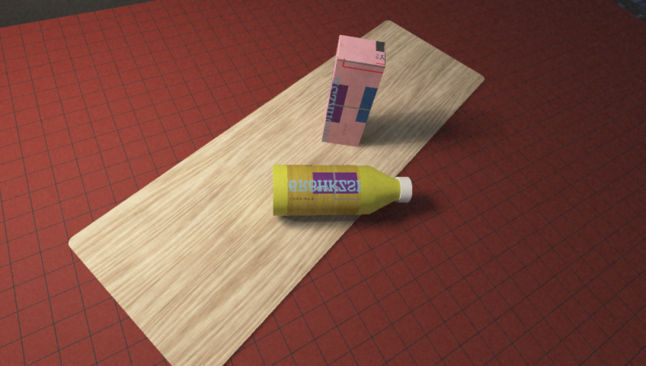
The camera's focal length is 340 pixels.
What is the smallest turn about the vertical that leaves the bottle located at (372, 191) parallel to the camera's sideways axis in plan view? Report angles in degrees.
4
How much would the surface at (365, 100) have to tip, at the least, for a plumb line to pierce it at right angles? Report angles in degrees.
90
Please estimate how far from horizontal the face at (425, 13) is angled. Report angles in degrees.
0
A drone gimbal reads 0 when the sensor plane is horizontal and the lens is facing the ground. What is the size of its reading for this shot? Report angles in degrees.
32
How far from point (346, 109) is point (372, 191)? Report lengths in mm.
107
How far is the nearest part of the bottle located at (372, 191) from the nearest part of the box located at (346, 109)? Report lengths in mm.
55
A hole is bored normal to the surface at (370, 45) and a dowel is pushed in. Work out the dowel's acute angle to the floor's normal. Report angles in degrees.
0
